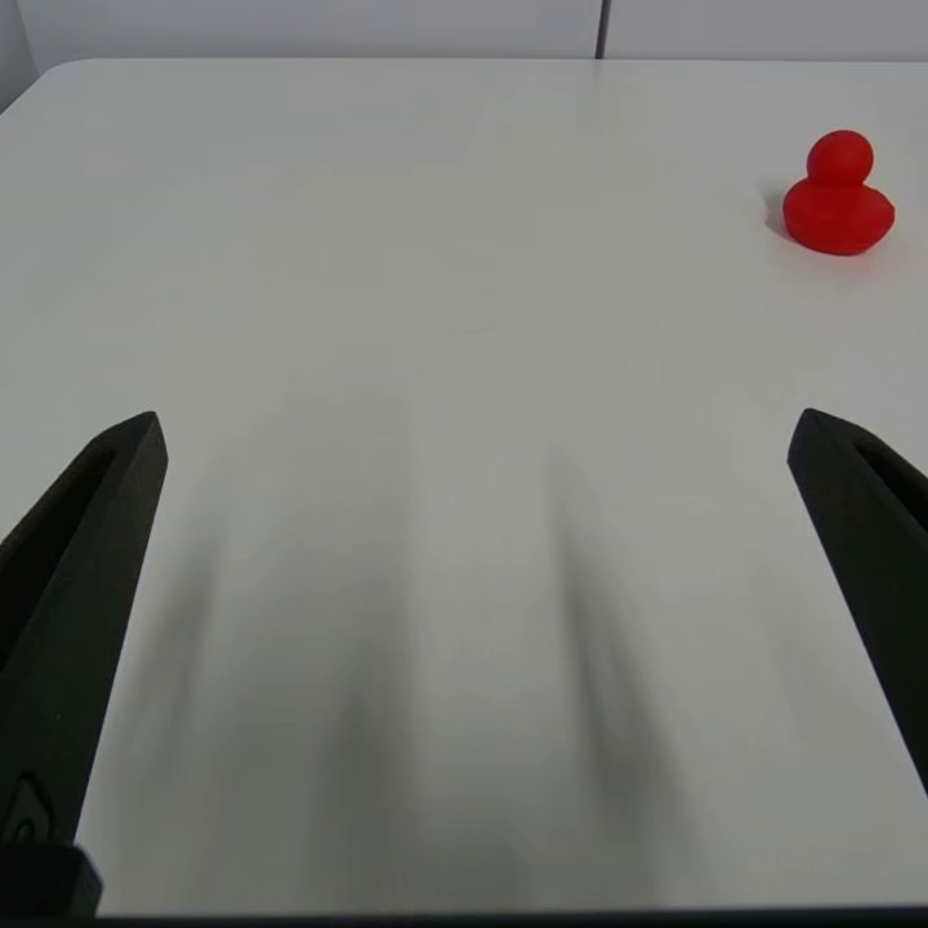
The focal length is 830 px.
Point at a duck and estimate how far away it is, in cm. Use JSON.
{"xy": [837, 200], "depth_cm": 35.8}
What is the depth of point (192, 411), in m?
0.29
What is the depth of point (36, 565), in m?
0.09
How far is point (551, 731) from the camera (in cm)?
19.8
